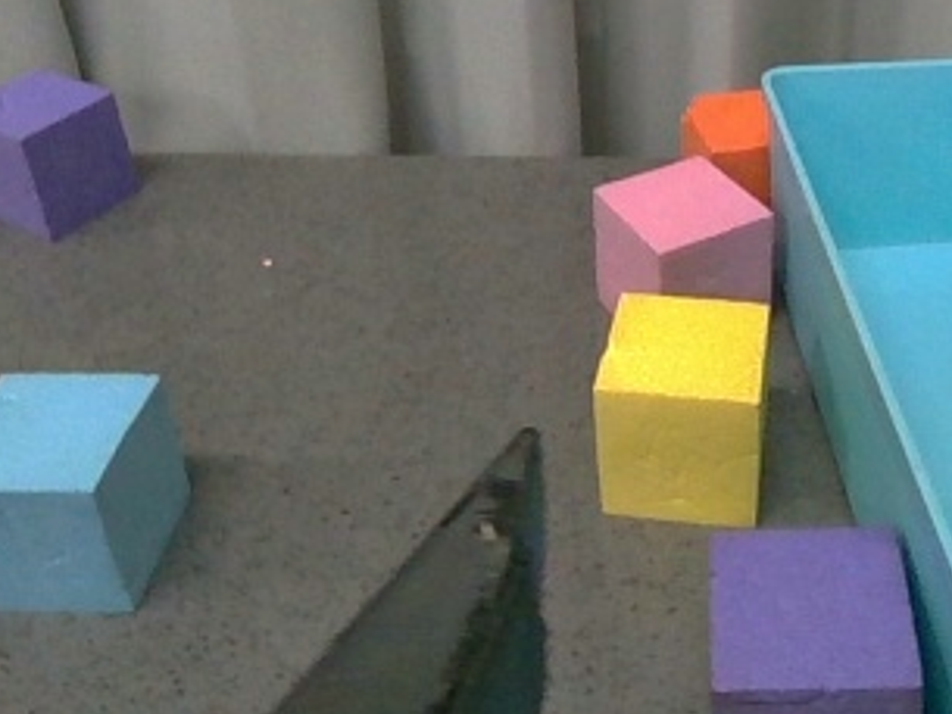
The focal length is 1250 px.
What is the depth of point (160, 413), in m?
0.448
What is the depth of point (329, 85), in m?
0.699
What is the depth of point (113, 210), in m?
0.665
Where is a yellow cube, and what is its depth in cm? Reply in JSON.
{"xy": [682, 378], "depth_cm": 43.9}
